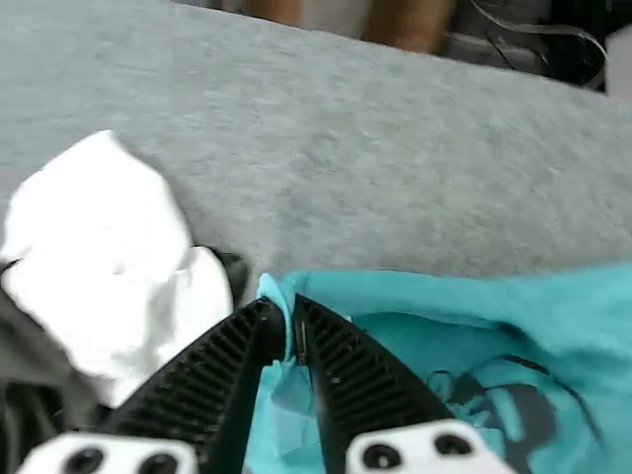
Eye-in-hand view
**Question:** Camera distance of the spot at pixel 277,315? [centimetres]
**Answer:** about 12.5 centimetres

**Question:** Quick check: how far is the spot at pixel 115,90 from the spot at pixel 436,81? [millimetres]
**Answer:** about 283 millimetres

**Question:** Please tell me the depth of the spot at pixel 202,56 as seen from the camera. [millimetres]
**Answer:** about 413 millimetres

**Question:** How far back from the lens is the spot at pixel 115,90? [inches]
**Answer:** about 15.8 inches

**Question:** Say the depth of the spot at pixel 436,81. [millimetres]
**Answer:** about 390 millimetres

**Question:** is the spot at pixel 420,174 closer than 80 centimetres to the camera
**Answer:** yep

